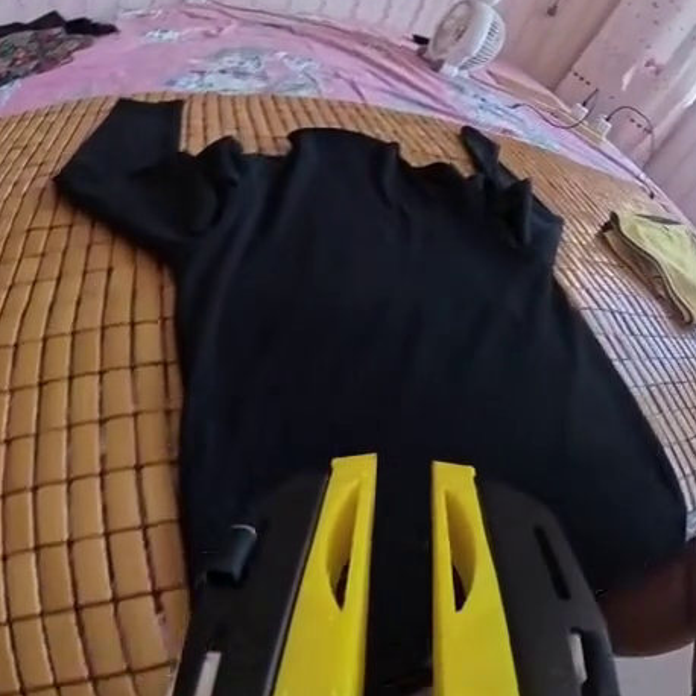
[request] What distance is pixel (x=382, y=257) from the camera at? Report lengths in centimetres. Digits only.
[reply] 47.2
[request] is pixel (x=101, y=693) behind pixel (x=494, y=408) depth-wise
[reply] nope
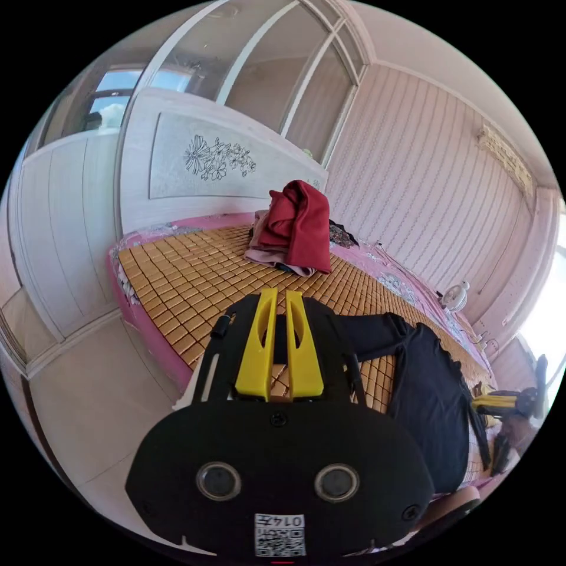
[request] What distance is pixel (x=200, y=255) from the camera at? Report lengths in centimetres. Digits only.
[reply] 48.1
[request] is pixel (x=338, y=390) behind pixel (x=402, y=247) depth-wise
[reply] nope
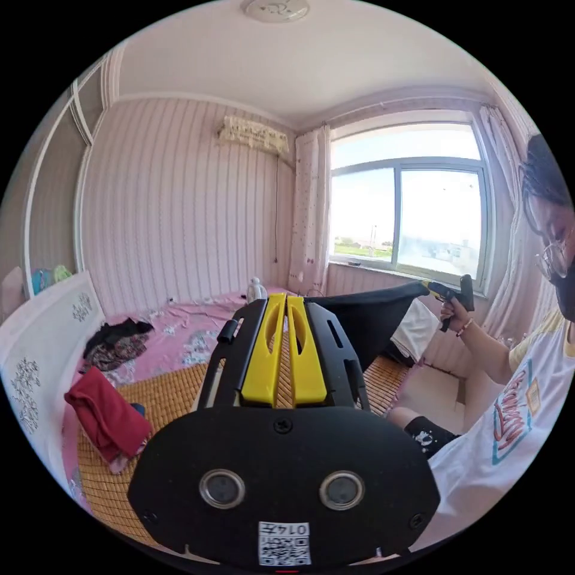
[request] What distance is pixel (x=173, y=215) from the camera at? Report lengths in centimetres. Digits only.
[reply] 153.9
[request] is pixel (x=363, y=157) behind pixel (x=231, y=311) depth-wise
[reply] yep
